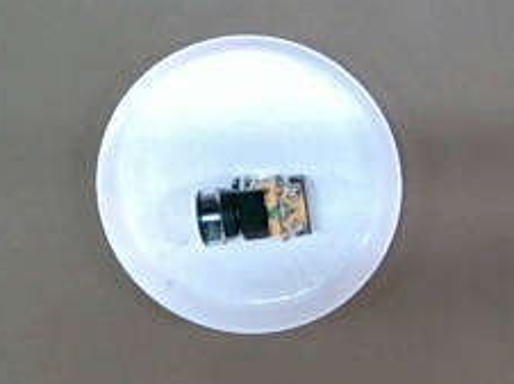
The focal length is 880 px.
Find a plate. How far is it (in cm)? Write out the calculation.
Pixel: (235, 107)
Edges: (96, 185), (401, 185)
Apparent size = 401 - 96 = 305 px
Physical size: about 18.6 cm
Distance from the camera = focal length * physical size / apparent size = 880 * 18.6 / 305 = 53.7 cm
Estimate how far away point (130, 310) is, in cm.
56.7
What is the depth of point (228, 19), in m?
0.54
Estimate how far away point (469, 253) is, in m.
0.56
